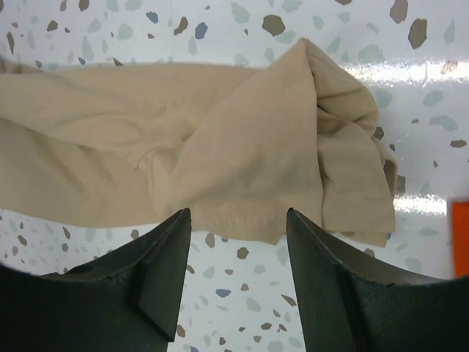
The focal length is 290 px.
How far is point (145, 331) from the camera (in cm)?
7.9
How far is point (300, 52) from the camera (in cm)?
19.9
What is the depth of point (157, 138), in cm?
30.2
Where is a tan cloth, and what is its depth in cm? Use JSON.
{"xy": [110, 147], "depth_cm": 32.0}
